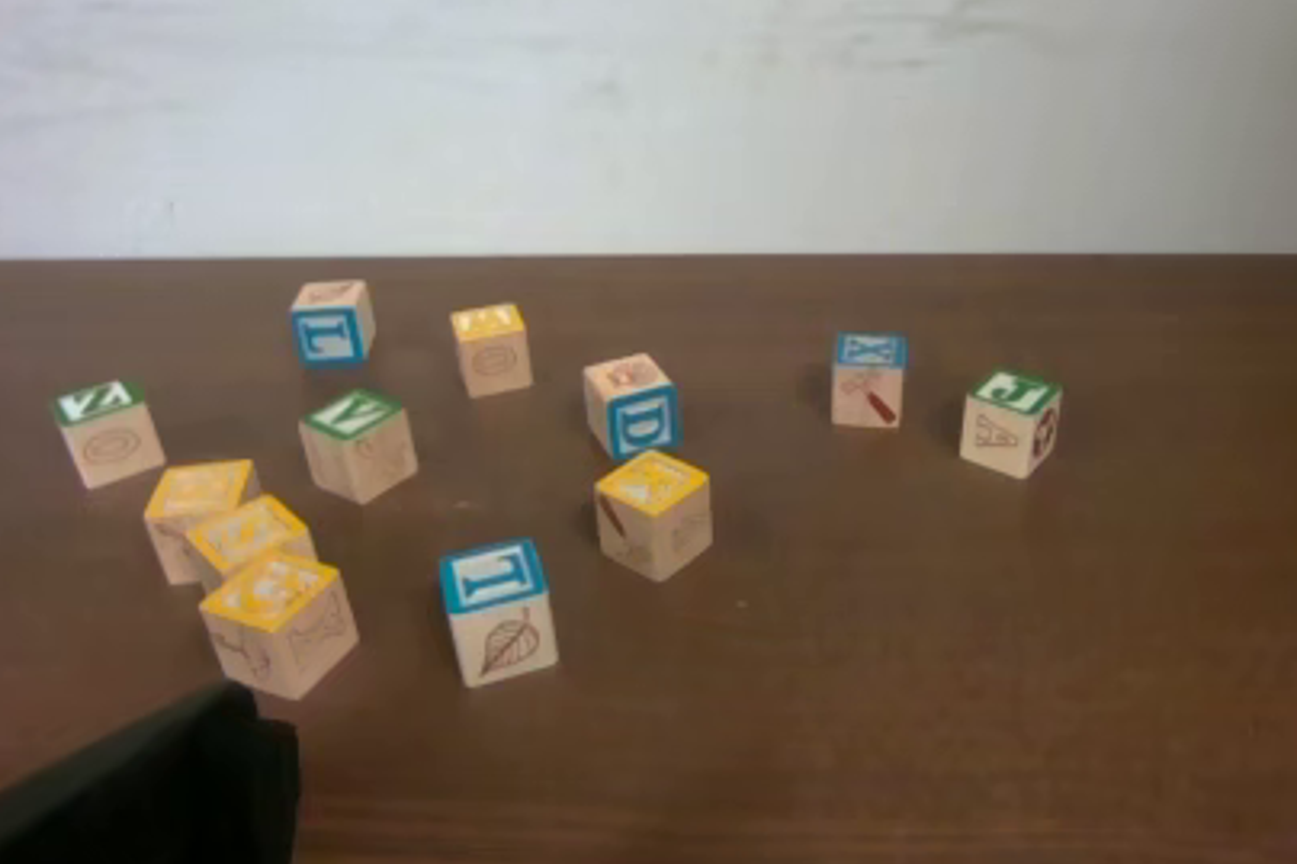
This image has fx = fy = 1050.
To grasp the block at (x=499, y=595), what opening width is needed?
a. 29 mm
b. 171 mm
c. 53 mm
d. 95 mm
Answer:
a
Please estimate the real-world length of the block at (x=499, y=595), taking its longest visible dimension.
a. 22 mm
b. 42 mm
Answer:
b
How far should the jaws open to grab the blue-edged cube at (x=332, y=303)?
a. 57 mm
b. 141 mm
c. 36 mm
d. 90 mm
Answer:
c
